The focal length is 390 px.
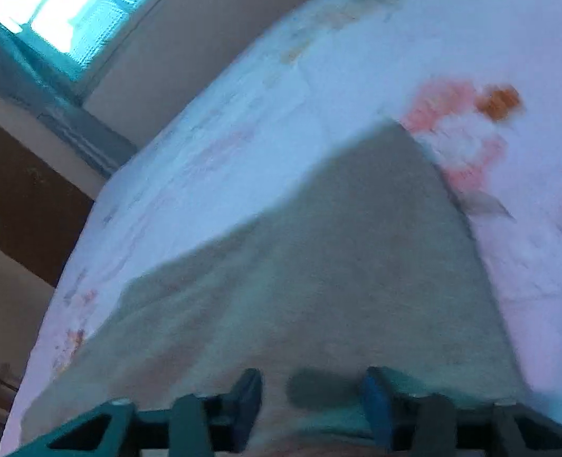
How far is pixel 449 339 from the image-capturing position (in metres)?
0.12

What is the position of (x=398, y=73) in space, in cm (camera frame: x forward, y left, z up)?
(29.9, -9.2, 13.1)

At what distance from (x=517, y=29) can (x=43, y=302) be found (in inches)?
113.01

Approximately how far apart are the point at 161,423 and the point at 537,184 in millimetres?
165

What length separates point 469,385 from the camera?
0.345 feet

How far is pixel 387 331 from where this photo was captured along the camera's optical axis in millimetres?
136

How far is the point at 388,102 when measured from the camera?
0.28 m

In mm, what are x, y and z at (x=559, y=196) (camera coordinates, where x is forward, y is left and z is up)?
(132, -111, 18)

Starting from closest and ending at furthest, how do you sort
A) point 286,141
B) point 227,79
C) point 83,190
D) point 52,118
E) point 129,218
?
point 286,141 < point 129,218 < point 227,79 < point 52,118 < point 83,190

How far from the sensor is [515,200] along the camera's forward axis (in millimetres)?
147

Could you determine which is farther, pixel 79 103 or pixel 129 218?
pixel 79 103

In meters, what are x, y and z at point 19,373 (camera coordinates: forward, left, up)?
(1.934, 1.650, -0.802)

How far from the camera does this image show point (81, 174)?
1.96 m

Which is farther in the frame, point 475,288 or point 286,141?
point 286,141

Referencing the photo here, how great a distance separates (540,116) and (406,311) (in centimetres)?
12.6

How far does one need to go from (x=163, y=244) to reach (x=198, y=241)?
10.5 centimetres

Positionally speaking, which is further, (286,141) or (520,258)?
(286,141)

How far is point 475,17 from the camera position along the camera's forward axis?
275 mm

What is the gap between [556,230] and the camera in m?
0.12

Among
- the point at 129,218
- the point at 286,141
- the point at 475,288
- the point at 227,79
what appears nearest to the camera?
the point at 475,288

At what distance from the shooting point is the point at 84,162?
190.6 cm

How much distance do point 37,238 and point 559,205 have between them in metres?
2.64

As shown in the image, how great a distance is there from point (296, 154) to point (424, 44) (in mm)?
151
